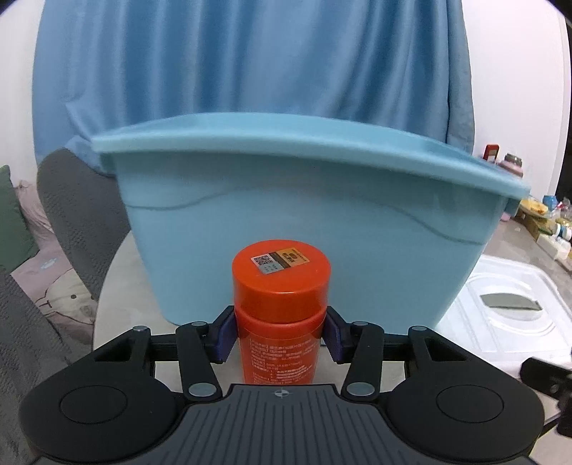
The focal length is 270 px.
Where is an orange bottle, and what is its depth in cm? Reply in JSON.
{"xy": [280, 314], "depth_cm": 10.5}
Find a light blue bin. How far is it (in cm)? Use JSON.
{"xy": [304, 228], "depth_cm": 15.9}
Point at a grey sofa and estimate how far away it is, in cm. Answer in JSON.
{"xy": [71, 214], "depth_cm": 49.3}
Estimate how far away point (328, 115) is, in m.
0.622
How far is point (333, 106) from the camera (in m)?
0.613
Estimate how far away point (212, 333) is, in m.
0.102
